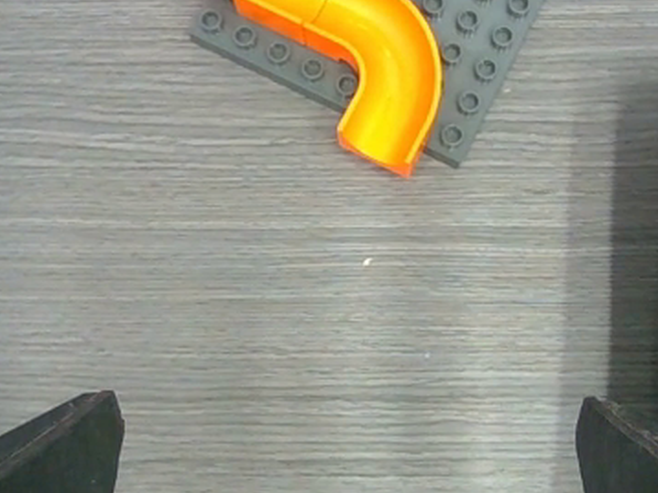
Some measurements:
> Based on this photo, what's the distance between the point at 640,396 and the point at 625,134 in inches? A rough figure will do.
4
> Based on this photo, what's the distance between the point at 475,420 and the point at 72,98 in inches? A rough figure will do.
9
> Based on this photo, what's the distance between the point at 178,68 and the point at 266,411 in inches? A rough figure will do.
6
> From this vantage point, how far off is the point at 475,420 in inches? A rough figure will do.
12
